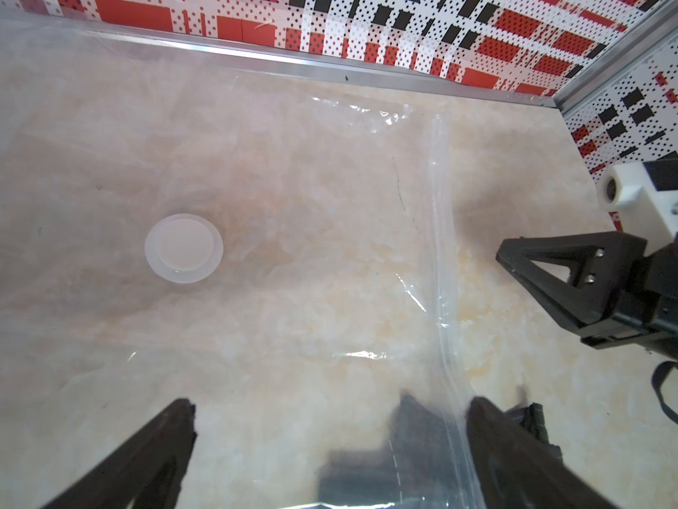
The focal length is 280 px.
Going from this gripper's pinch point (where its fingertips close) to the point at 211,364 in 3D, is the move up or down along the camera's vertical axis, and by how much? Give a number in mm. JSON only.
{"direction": "down", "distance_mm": 28}

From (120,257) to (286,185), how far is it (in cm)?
15.1

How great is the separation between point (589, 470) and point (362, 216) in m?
0.329

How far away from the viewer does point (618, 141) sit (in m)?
0.501

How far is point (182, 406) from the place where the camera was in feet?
0.285

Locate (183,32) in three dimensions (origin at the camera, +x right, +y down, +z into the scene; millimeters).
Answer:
(-181, -242, 320)

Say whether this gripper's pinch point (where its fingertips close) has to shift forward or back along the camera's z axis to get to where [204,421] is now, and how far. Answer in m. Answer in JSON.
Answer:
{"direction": "forward", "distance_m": 0.104}

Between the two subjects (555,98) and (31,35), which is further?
(555,98)

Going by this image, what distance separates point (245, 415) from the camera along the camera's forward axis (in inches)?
8.25

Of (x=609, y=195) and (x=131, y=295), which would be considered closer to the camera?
(x=131, y=295)

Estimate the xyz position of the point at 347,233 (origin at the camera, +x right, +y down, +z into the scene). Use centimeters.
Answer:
(0.8, -2.0, 28.8)

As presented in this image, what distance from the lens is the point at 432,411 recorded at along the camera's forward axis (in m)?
0.260

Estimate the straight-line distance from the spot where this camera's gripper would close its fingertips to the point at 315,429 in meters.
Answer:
0.150

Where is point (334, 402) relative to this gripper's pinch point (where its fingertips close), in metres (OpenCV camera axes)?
(0.000, 0.063, 0.138)

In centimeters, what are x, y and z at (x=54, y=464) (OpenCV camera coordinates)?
(-17.5, 12.0, 16.7)

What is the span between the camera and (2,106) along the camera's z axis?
21.7 cm

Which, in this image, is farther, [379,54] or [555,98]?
[555,98]

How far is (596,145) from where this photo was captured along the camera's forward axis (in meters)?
0.529

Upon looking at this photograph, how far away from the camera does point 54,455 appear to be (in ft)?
0.552

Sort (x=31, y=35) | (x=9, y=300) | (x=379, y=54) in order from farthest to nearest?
(x=379, y=54), (x=31, y=35), (x=9, y=300)

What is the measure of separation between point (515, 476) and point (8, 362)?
0.276 metres

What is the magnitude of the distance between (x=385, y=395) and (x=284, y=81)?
1.070ft

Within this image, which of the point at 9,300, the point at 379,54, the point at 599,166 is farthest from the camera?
the point at 599,166

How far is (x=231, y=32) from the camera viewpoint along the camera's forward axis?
33.4 cm

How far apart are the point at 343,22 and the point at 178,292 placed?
1.187 feet

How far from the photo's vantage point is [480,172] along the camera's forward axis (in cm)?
38.5

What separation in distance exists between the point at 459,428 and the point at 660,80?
22.69 inches
